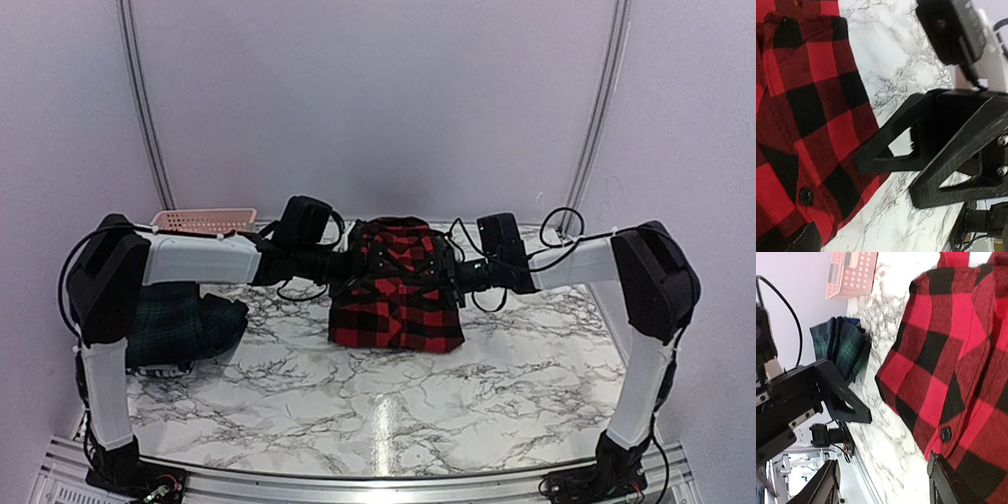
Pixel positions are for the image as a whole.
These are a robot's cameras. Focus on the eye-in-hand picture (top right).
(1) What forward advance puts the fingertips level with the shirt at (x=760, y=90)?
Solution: Still 6.9cm.
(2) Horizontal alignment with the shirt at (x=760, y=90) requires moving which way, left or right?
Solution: My answer: left.
